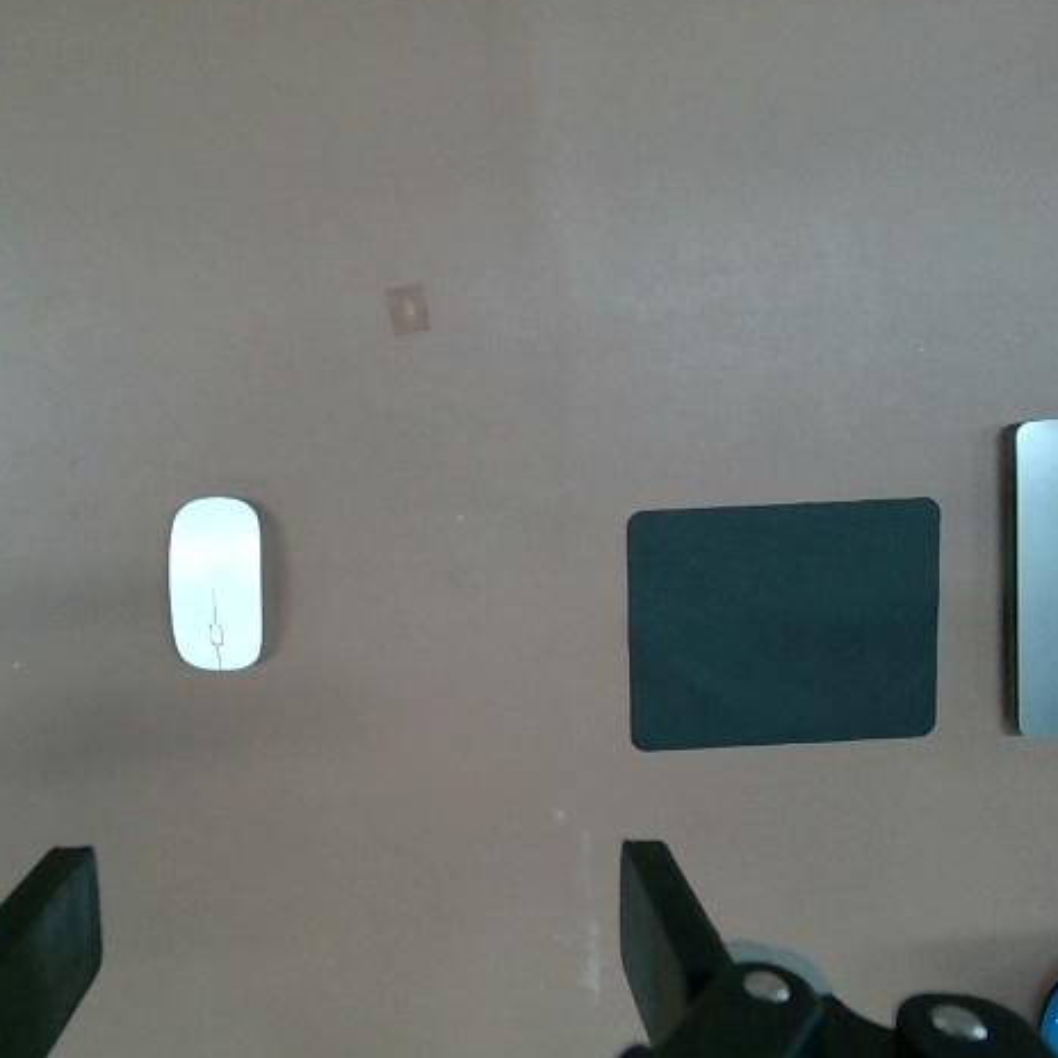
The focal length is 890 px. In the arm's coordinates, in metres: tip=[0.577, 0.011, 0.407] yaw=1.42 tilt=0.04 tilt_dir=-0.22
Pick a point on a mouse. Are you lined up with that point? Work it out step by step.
Mouse: pixel (217, 612)
Spot straight below the gripper: (406, 541)
Gap right in the image ≈ -0.121 m
Gap up in the image ≈ -0.042 m
Image right, in the arm's axes = (cos(yaw), sin(yaw)) = (cos(1.42), sin(1.42)) = (0.150, 0.989)
Image up, in the arm's axes = (-sin(yaw), cos(yaw)) = (-0.989, 0.150)
Move = gap right × image right + gap up × image up = -0.121 × (0.150, 0.989) + (-0.042) × (-0.989, 0.150) = (0.023, -0.126) m
Goal = tip + move = (0.577, 0.011) + (0.023, -0.126) = (0.600, -0.115) m
Distance to move = √(0.023² + (-0.126)²) = 0.128 m
Lined up (within 0.02 m)? 0.128 ≥ 0.02, so no
